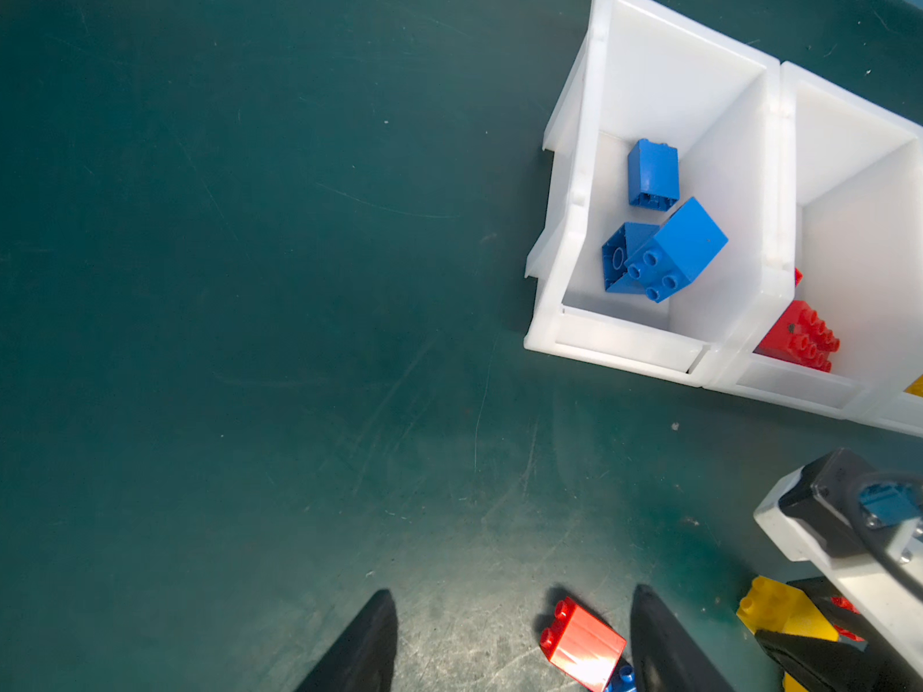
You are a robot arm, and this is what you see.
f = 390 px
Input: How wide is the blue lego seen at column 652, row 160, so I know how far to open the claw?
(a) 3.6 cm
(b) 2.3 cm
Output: a
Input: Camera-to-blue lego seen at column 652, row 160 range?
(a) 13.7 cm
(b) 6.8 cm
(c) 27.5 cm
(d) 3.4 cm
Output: c
